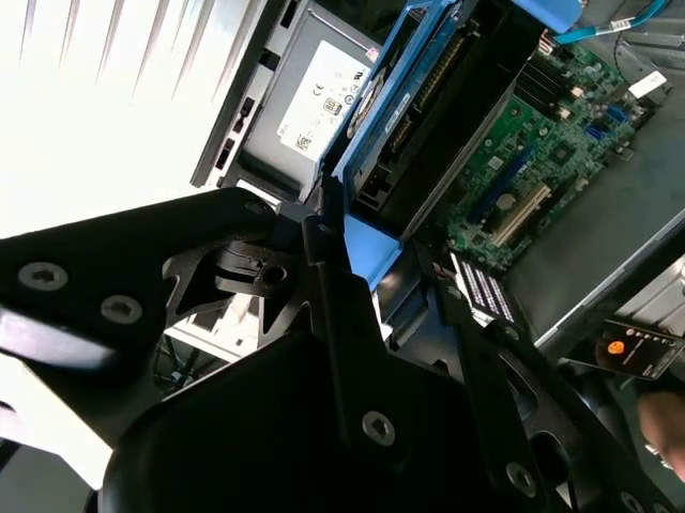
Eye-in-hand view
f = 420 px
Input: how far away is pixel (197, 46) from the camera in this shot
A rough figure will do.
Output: 17 inches
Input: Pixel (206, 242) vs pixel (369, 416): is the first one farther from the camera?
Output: yes
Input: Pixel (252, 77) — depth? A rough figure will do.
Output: 11 inches
